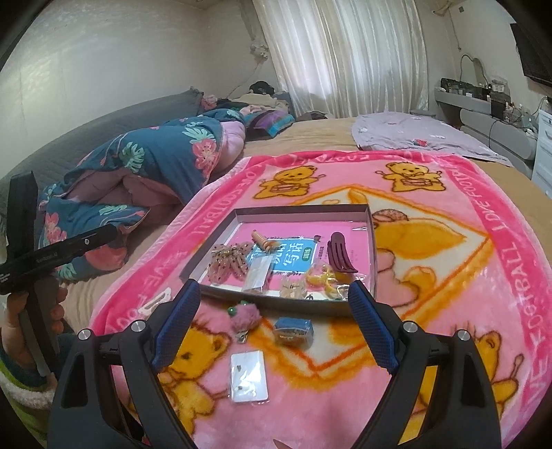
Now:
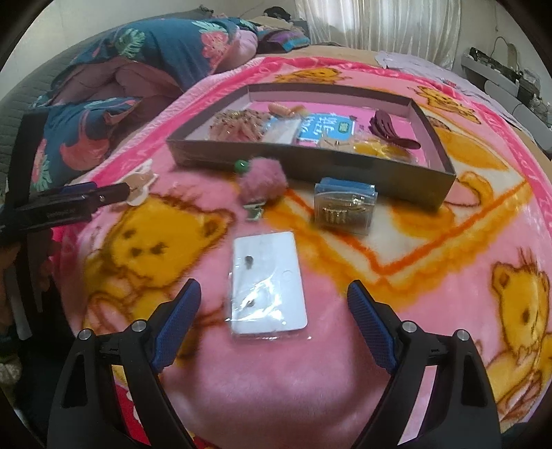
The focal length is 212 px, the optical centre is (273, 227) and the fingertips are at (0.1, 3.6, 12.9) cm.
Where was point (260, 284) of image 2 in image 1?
[244, 379]
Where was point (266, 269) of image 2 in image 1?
[247, 371]
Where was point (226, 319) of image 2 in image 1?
[228, 395]
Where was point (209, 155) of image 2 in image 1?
[210, 292]
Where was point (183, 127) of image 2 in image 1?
[189, 264]
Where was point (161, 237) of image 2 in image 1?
[187, 348]
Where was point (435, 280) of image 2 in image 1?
[353, 372]
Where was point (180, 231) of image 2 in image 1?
[199, 345]
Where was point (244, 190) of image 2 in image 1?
[234, 325]
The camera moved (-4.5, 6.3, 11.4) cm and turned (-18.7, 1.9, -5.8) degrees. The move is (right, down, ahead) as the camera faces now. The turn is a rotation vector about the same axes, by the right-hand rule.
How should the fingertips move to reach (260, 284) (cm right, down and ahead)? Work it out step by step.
Same point in image 1: (244, 379)
Lens distortion: too large to triangulate
Depth by eye ≈ 11.7 cm
Right of the camera = (x − centre x) × depth / focal length = (260 − 273) × 11.7 / 212 = -0.7 cm
Down from the camera = (y − centre y) × depth / focal length = (284 − 227) × 11.7 / 212 = 3.1 cm
Offset = (right, down, depth) − fingertips = (-0.7, 3.1, 11.7) − (0.1, 3.6, 12.9) = (-0.8, -0.5, -1.2) cm
Between the fingers? yes
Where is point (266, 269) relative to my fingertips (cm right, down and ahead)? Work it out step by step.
Same point in image 1: (247, 371)
Lens distortion: too large to triangulate
Depth by eye ≈ 12.2 cm
Right of the camera = (x − centre x) × depth / focal length = (266 − 273) × 12.2 / 212 = -0.4 cm
Down from the camera = (y − centre y) × depth / focal length = (269 − 227) × 12.2 / 212 = 2.4 cm
Offset = (right, down, depth) − fingertips = (-0.4, 2.4, 12.2) − (0.1, 3.6, 12.9) = (-0.5, -1.2, -0.7) cm
Between the fingers? maybe
